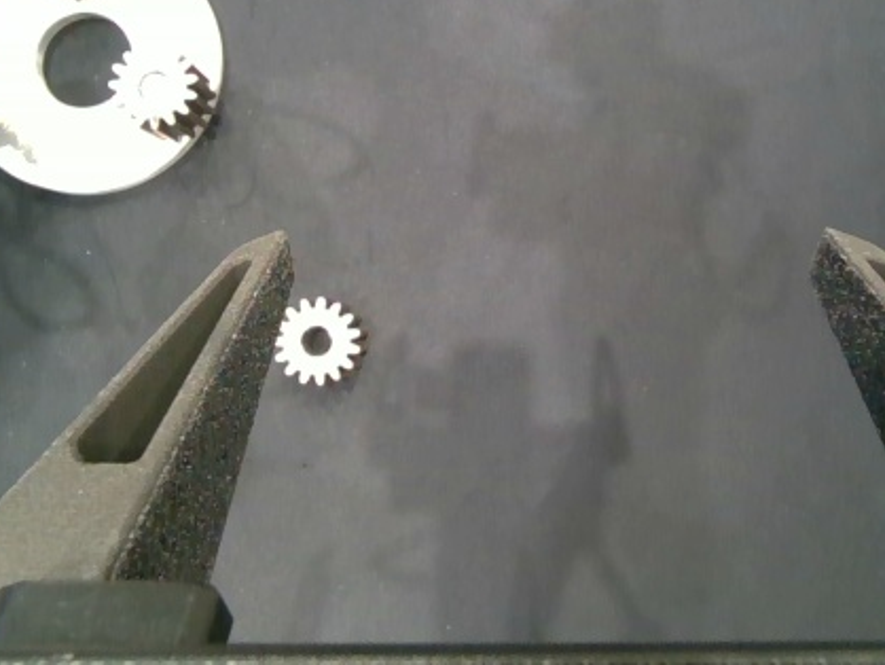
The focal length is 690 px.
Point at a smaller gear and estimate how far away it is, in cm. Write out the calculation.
Position in the image: (318, 346)
Edge pixels: (307, 381), (333, 303)
Size in pixels = sqrt((333 - 307)**2 + (381 - 303)**2) = 82 px
Physical size ~ 3.9 cm
Depth = focal length * physical size / size in pixels = 690 * 3.9 / 82 = 32.8 cm
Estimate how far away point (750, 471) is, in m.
0.352
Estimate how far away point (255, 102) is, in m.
0.358
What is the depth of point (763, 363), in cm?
35.5
